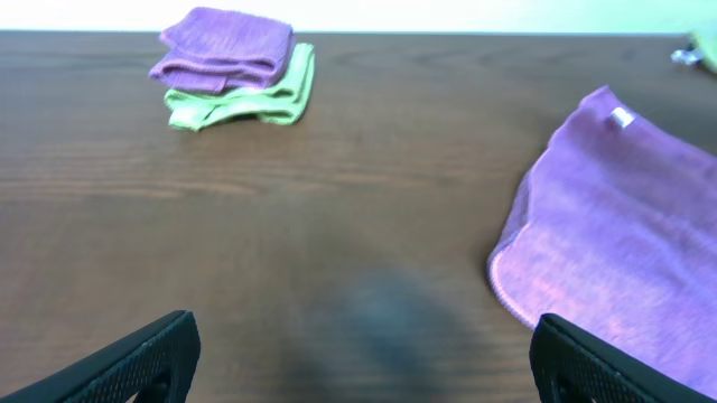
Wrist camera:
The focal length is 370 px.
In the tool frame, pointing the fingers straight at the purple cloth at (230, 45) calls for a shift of 13.5 centimeters left and 5.3 centimeters up.
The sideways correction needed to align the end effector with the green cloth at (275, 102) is 8.8 centimeters left.
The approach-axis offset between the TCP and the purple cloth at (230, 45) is 33.5 centimeters.
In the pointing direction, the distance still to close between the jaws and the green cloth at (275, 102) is 30.9 centimeters.
